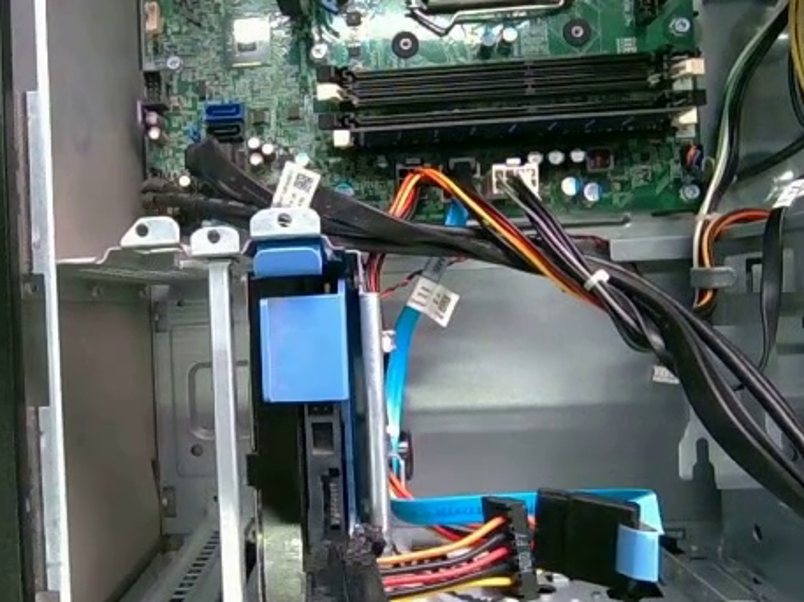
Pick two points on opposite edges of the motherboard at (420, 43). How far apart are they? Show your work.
True span: about 24.5 cm
Opposite edges: (143, 43), (695, 43)
Span in the image = 695 - 143 = 552 px
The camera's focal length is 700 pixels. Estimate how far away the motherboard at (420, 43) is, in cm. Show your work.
Depth = focal length * true span / span in the image = 700 * 24.5 / 552 = 31.1 cm
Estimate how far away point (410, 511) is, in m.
0.218
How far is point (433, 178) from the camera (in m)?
0.274
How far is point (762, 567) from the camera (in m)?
0.273
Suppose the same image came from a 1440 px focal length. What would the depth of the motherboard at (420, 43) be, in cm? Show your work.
Depth = focal length * true span / span in the image = 1440 * 24.5 / 552 = 63.9 cm
